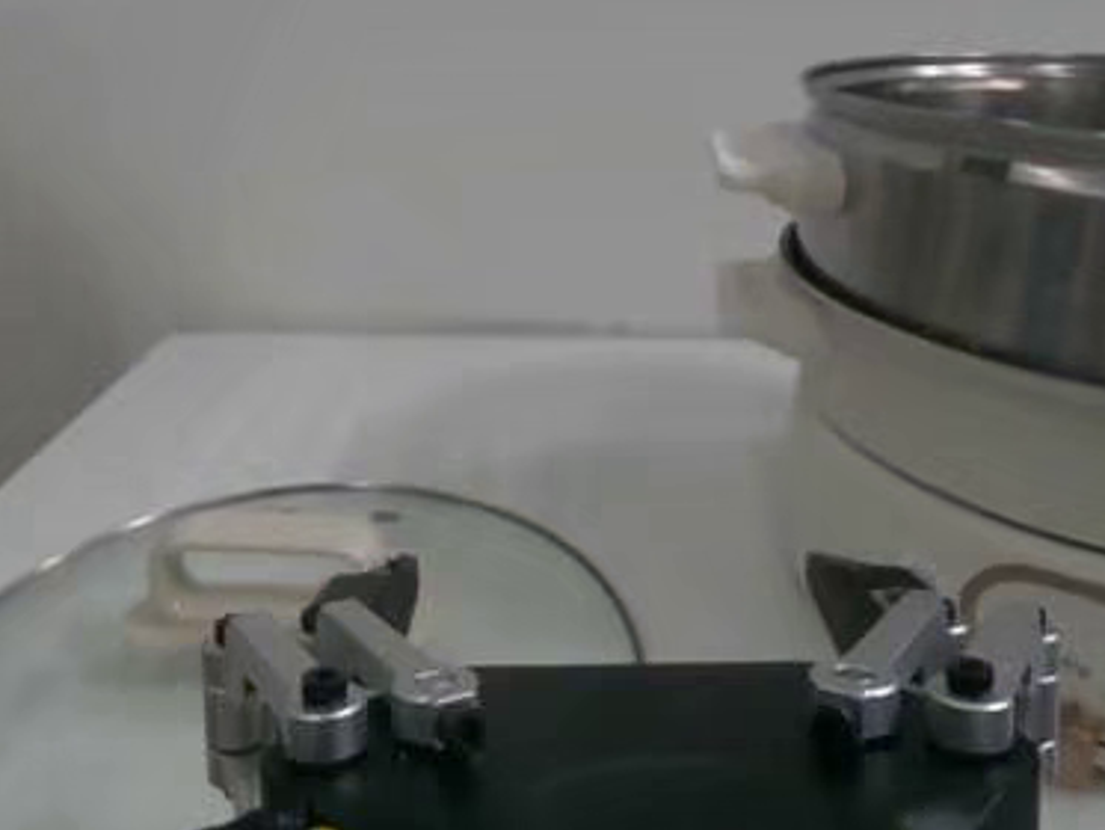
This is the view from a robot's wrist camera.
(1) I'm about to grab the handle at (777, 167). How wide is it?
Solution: 1.8 in
